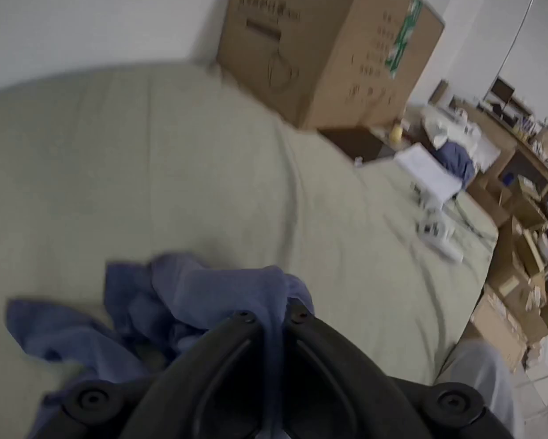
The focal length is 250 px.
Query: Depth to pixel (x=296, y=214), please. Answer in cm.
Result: 42.8 cm.
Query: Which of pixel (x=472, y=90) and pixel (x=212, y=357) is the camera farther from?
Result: Pixel (x=472, y=90).
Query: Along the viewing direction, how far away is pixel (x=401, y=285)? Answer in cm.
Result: 39.0 cm.
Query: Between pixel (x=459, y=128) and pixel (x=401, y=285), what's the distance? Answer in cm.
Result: 83.7 cm.
